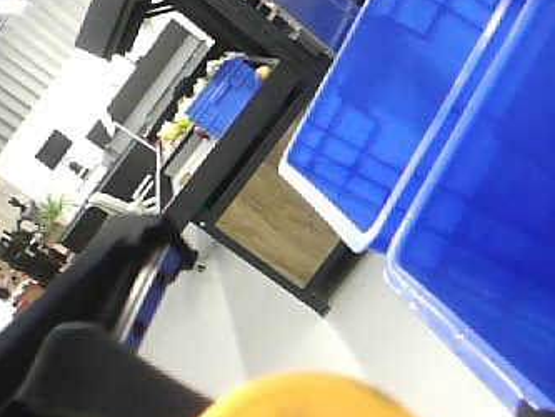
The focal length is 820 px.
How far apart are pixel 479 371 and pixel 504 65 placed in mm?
221

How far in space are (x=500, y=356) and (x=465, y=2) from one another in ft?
2.193

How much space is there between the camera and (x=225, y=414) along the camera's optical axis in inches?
4.46

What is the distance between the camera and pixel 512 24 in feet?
1.831

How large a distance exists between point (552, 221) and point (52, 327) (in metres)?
0.420

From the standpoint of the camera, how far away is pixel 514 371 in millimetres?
346

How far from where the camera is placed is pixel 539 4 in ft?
1.675

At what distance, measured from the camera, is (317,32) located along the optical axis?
0.983 m

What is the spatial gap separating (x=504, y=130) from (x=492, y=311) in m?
0.116

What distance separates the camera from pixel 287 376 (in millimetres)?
118

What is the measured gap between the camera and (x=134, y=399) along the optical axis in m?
0.161

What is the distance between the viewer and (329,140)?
0.961 metres

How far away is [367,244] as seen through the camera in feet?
1.917

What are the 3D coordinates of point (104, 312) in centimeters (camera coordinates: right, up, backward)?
(-4.3, -2.6, -20.1)

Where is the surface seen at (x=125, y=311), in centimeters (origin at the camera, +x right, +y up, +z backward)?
(-3.8, -2.6, -20.4)

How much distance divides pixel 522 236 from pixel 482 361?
0.187m

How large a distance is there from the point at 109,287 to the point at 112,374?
44 millimetres

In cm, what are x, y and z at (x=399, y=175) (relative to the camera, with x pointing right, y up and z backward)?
(14.5, 3.8, -97.7)
